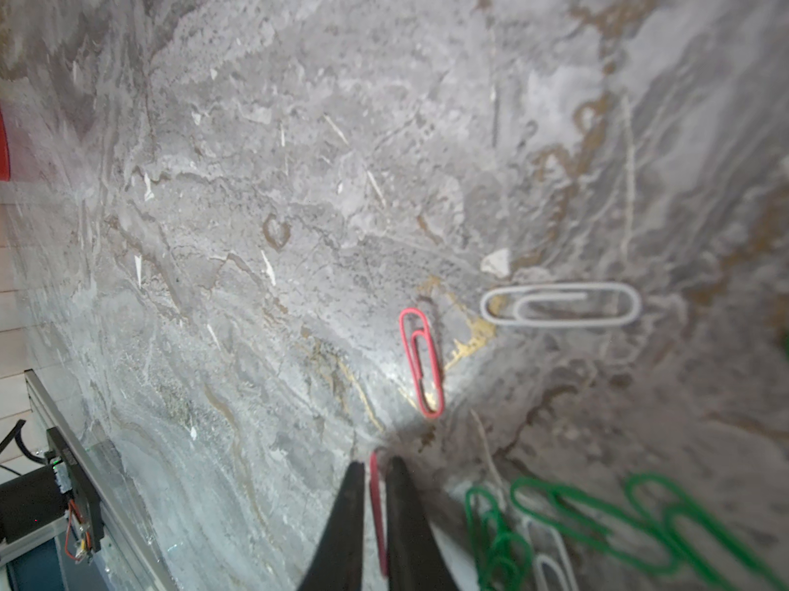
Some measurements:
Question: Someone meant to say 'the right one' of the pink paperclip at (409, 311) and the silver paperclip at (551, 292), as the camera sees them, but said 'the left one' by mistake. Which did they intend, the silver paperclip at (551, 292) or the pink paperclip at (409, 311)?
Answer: the silver paperclip

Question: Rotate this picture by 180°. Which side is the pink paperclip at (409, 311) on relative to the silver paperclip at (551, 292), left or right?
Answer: right

